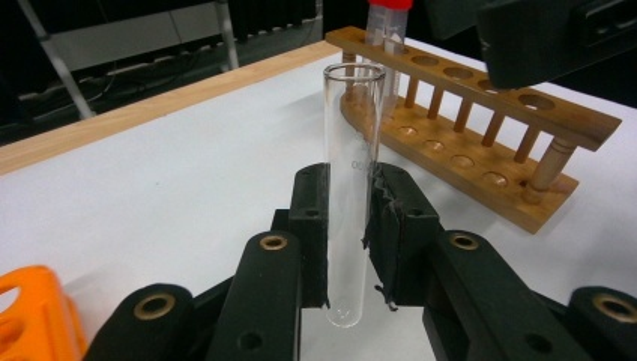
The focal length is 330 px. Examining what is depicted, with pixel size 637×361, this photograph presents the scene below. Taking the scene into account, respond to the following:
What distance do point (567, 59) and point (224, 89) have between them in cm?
43.4

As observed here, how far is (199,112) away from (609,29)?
36.5 cm

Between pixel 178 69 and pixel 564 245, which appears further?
pixel 178 69

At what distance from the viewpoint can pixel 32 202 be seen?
27.1 centimetres

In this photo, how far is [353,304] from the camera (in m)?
0.101

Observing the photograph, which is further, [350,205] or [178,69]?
[178,69]

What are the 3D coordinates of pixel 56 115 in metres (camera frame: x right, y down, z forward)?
(-1.262, -0.319, 1.557)

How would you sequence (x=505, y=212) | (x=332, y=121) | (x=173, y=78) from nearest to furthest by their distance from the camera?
(x=332, y=121), (x=505, y=212), (x=173, y=78)

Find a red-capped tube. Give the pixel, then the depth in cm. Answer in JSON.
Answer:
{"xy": [388, 23], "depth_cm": 26.6}

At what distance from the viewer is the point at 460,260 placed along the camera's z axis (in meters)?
0.066

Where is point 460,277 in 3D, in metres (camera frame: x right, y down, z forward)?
(0.027, 0.018, 0.061)

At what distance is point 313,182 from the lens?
94 mm

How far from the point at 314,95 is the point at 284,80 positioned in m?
0.060

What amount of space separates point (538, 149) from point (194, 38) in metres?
1.696

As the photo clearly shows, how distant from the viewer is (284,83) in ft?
1.401

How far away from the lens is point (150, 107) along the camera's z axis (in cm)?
42.4

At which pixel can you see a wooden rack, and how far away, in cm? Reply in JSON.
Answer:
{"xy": [481, 134], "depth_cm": 31.0}

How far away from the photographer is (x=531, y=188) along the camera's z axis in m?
0.239

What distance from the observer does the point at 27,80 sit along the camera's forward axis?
1614 mm
